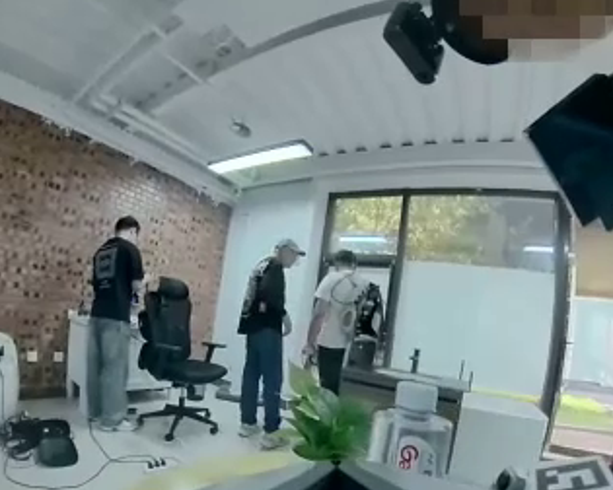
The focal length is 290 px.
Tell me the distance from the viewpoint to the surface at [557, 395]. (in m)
1.89 m
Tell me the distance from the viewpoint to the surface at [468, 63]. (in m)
1.86 m
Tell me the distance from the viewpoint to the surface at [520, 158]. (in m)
2.40 m
